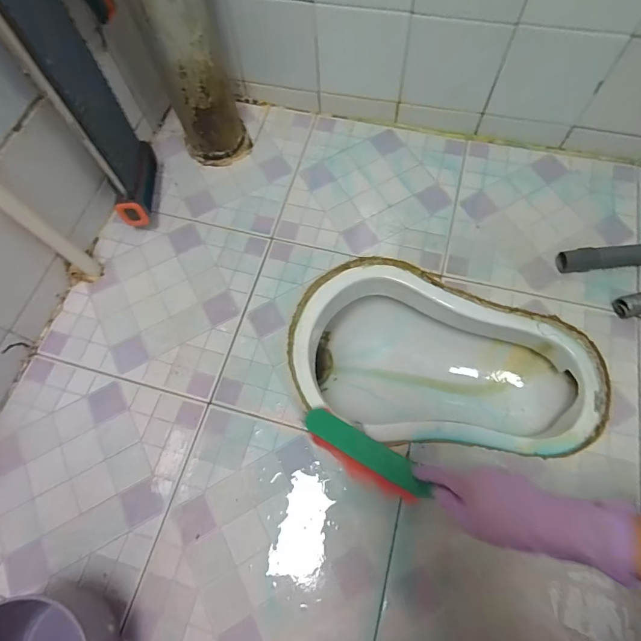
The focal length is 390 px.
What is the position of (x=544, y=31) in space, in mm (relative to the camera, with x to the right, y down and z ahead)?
(318, -411, 557)

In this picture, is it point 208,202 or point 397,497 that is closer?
point 397,497

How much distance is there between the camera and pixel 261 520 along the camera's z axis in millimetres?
524

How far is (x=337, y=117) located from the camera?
0.769m

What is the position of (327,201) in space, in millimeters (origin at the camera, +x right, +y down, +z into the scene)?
(12, -214, 703)

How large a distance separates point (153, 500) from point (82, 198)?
1.572 feet

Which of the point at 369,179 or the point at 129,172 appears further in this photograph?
the point at 369,179

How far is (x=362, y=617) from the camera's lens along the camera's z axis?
482mm

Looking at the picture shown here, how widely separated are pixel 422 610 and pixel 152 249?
0.670 m

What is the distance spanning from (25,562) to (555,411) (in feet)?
2.608

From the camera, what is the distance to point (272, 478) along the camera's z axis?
54.3cm

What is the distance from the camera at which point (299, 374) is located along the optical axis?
605mm

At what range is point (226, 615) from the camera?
481 millimetres

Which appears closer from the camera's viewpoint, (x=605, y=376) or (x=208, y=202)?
(x=605, y=376)

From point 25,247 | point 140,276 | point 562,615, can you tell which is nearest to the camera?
point 562,615

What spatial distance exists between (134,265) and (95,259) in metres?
0.065

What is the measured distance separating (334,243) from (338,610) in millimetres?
528

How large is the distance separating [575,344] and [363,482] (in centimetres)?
38.3

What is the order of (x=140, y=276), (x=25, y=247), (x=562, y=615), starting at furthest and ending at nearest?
(x=140, y=276), (x=25, y=247), (x=562, y=615)

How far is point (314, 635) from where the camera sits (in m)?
0.476

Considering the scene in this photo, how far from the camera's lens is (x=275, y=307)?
637mm

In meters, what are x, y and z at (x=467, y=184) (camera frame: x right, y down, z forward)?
(0.265, -0.245, 0.706)

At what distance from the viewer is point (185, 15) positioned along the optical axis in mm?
527
